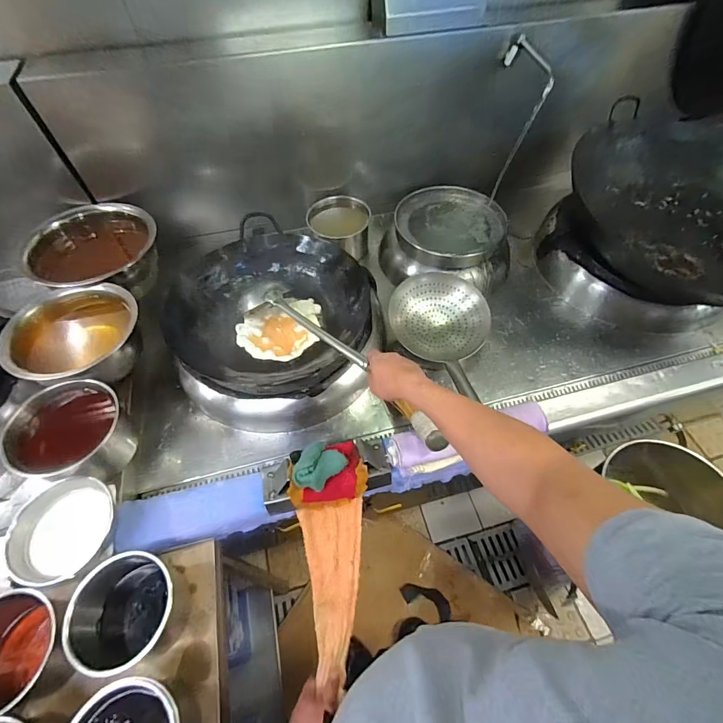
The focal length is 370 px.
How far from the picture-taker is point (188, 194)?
116.9 centimetres

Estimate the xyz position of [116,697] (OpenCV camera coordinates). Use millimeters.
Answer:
(-344, 472, 526)

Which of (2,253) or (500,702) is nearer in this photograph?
(500,702)

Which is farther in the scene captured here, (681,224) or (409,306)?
(681,224)

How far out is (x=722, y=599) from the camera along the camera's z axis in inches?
7.21

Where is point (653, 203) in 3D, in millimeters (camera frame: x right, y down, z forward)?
(922, -498, 1185)

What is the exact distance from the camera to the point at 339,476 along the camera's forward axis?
737mm

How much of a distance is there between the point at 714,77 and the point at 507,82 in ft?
2.286

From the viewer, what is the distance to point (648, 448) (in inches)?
39.86

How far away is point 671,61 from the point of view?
113.8cm

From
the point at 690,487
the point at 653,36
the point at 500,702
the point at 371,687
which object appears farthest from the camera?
the point at 653,36

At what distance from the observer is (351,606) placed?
0.685 m

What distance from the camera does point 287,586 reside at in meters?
1.318

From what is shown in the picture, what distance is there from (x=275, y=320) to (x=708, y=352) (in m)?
1.129

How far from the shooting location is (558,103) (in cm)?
126.3

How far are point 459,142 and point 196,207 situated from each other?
37.29 inches

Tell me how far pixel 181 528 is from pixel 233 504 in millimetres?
101

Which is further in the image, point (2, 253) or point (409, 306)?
point (2, 253)

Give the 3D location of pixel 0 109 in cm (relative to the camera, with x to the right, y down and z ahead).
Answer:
(-95.8, -67.0, 99.5)

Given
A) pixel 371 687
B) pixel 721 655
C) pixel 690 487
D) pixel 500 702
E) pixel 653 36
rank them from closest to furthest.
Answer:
1. pixel 721 655
2. pixel 500 702
3. pixel 371 687
4. pixel 690 487
5. pixel 653 36

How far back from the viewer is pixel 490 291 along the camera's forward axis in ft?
3.556

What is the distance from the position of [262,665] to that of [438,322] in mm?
1040

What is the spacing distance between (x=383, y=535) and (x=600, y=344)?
3.101 ft
